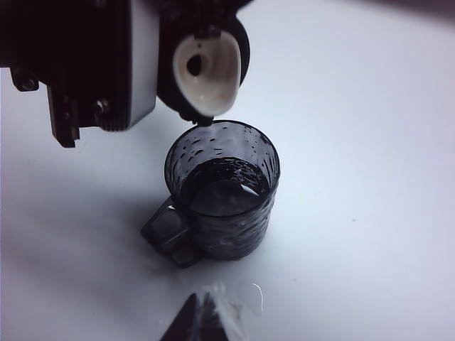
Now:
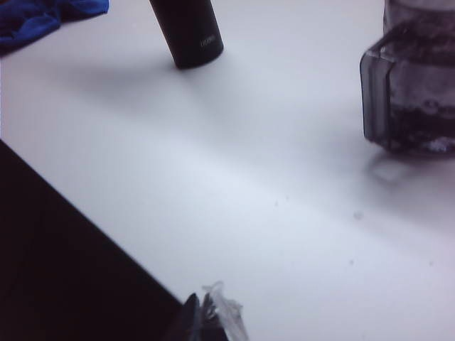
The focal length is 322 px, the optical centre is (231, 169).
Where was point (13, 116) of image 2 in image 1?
out of view
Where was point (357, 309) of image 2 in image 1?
out of view
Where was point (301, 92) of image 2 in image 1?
[130, 173]
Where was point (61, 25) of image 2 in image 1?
out of view
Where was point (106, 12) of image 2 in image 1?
out of view
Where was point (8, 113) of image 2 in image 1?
out of view
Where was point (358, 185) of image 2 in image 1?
[162, 289]
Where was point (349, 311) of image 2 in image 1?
out of view
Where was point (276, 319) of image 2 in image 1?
out of view
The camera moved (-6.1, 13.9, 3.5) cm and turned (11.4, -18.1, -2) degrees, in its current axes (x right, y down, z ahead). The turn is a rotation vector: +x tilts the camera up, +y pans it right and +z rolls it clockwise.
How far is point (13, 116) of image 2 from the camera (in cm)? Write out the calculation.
In image 1: out of view, so can't triangulate
Depth by eye ≈ 41.7 cm
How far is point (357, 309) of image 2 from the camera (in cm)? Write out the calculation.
In image 1: out of view, so can't triangulate
Depth by eye ≈ 15.9 cm
